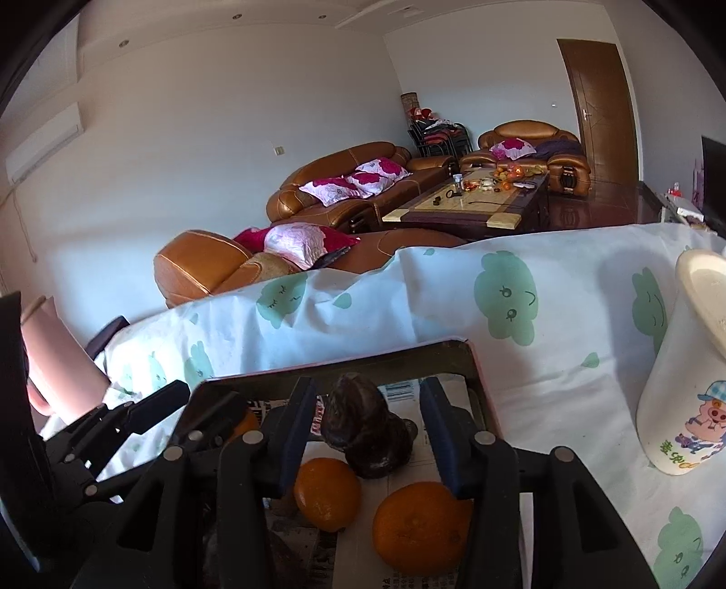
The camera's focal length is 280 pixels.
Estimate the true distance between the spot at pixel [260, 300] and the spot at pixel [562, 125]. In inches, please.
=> About 161.6 inches.
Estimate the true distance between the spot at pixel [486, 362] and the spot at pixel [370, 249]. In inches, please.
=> About 49.3 inches.
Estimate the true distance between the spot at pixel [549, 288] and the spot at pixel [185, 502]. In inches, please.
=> About 8.2 inches.
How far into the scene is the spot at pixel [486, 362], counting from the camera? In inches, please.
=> About 6.6 inches.
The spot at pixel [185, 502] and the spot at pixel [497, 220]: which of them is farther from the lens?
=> The spot at pixel [497, 220].
